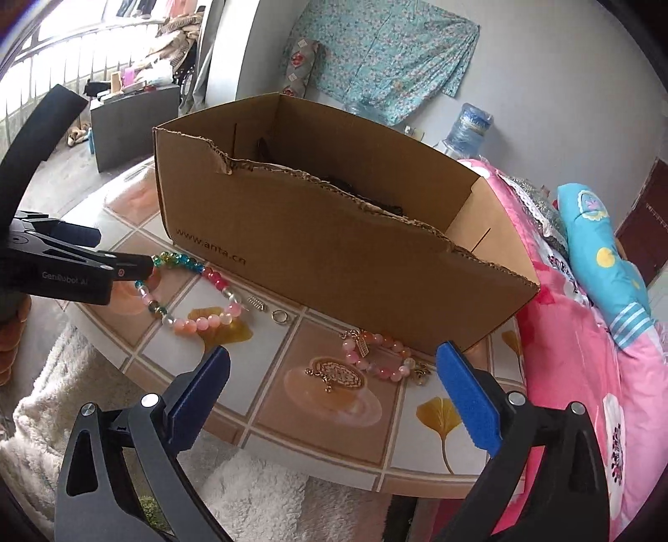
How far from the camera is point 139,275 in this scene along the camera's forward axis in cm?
14.9

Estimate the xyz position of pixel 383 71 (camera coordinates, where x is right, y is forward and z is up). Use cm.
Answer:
(38.8, 143.1, 152.1)

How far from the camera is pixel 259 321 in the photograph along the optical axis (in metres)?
0.191

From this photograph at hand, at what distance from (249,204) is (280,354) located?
0.351ft

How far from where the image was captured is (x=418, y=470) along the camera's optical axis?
0.141 metres

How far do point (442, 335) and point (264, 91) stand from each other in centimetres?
203.7

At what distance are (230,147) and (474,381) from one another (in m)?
0.299

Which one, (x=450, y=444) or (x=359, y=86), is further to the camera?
(x=359, y=86)

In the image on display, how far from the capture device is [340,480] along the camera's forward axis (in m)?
0.128

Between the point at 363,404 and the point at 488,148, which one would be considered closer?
the point at 363,404

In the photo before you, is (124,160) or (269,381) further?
(124,160)

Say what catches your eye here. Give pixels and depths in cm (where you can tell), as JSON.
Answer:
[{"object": "pink bracelet", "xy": [376, 355]}, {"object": "cardboard box", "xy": [334, 234], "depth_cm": 14.6}]

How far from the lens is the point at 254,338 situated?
0.181m

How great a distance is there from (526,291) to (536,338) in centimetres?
18.9

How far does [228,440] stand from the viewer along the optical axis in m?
0.127

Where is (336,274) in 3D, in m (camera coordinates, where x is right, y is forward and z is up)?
(0.003, 0.170, 0.001)

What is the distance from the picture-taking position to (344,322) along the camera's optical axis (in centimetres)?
21.1

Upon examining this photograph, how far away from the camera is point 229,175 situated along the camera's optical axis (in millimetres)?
136
